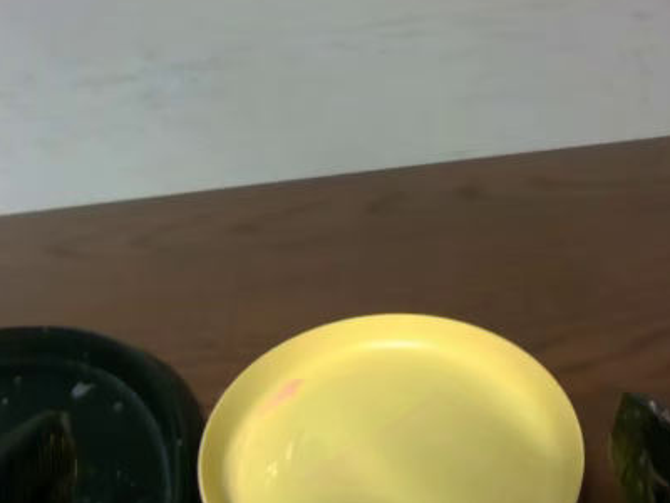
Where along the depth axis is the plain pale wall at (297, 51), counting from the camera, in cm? about 55.4 cm
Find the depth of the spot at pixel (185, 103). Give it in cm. about 58.0 cm
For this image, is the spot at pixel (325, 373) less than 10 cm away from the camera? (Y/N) N
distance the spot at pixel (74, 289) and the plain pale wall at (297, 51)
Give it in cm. about 31.6 cm
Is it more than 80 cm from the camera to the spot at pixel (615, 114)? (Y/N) N
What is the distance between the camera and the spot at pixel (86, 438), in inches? about 12.7 in
